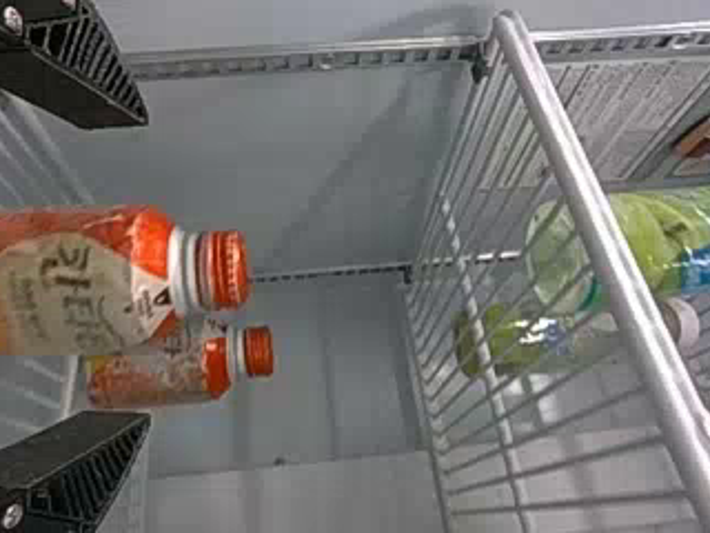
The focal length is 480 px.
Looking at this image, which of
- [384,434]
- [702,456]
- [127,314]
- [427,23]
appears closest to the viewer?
[127,314]

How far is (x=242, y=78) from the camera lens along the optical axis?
0.292 m

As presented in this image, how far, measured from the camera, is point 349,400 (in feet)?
1.665

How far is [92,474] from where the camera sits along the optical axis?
5.51 inches

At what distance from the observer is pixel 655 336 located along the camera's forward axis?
0.559ft

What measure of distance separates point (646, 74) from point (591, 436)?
1.111ft

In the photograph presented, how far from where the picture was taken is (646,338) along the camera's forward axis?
0.559 feet

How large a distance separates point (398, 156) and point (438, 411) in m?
0.241

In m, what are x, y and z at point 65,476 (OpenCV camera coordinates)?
(-0.080, 0.058, 0.127)

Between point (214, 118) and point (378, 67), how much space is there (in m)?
0.112

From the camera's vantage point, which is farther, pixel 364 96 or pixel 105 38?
pixel 364 96

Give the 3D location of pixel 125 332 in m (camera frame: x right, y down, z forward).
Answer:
(-0.065, 0.018, 0.132)

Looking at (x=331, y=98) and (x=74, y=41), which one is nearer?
(x=74, y=41)

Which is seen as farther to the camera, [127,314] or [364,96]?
[364,96]

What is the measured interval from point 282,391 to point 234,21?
36.3 cm

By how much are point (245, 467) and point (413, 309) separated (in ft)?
0.778

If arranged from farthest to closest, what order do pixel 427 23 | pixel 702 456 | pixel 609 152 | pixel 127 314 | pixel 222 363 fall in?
1. pixel 609 152
2. pixel 222 363
3. pixel 427 23
4. pixel 702 456
5. pixel 127 314

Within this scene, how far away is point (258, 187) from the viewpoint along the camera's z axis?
38.8 centimetres

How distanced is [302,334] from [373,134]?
0.856ft

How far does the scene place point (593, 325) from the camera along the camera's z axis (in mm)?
356

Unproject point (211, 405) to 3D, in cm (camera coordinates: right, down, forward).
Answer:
(-14.8, 14.4, 49.0)

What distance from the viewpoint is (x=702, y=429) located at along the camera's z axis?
15.6 cm

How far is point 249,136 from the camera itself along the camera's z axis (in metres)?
0.336
